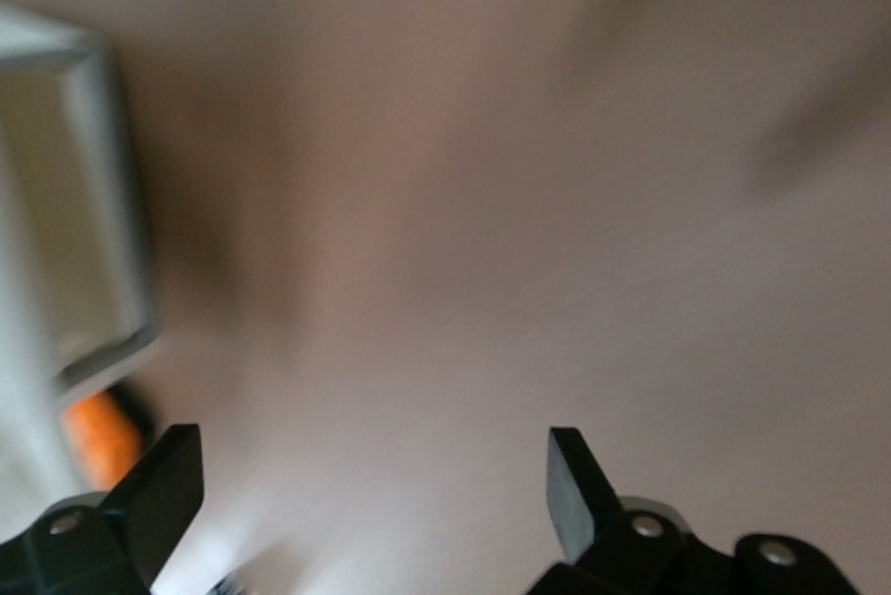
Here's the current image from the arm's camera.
Q1. Is the target, the metal bolt at pixel (775, 550), left or right of where the fingers are?
A1. Right

